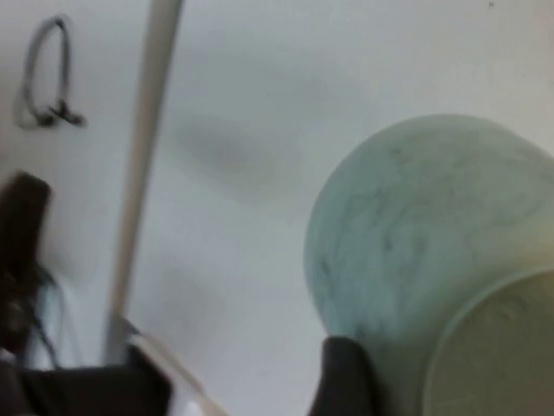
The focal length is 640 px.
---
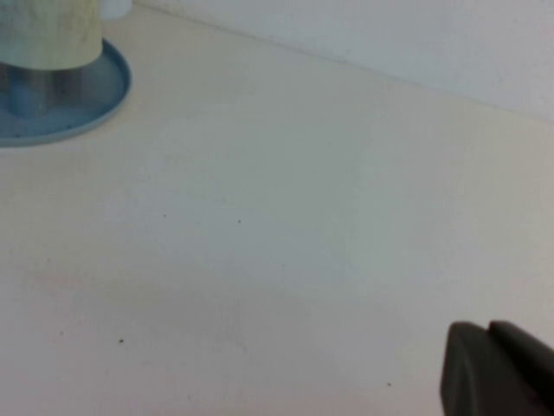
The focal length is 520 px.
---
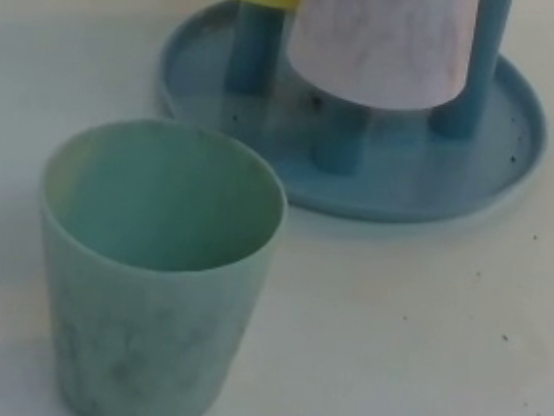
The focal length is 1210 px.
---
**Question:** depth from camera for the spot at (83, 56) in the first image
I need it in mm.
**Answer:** Roughly 767 mm

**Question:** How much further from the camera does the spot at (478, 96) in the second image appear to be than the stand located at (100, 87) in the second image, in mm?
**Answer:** Roughly 142 mm

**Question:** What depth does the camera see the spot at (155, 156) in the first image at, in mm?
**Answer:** Roughly 632 mm

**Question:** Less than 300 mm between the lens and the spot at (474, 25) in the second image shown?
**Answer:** Nope

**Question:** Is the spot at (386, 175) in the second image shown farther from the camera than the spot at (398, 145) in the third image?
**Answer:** Nope

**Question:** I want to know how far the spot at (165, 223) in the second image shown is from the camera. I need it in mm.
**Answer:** Roughly 326 mm

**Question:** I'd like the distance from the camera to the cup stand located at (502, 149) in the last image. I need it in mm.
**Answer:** Roughly 547 mm

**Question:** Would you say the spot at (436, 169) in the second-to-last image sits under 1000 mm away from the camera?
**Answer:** Yep

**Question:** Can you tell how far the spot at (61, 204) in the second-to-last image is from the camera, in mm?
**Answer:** Roughly 316 mm

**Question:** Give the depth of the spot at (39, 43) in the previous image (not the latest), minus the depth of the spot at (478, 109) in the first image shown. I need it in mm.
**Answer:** -59 mm

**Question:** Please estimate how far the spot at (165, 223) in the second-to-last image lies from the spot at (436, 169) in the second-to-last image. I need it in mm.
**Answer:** Roughly 239 mm

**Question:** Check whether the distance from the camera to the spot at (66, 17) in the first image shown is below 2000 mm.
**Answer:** Yep

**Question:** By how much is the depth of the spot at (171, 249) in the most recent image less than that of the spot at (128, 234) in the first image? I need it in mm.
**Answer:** 237 mm

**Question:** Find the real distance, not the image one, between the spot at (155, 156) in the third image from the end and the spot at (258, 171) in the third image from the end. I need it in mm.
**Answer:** Roughly 164 mm

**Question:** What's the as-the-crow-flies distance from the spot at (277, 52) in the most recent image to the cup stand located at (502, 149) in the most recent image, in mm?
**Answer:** Roughly 111 mm

